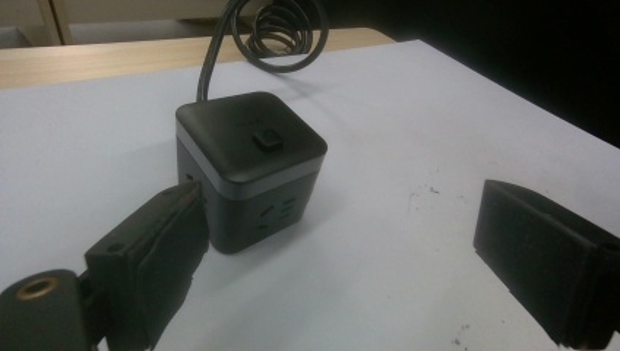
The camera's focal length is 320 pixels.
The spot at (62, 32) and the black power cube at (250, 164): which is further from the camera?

Looks like the spot at (62, 32).

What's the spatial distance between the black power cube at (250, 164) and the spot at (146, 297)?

It comes to 7.9 centimetres.

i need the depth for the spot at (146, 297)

I'd say 6.6 centimetres.

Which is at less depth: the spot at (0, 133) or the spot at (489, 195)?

Looks like the spot at (489, 195).

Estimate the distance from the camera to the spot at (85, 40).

It's roughly 130.8 centimetres from the lens.

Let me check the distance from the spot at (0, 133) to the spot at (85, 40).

145.3 centimetres or so.

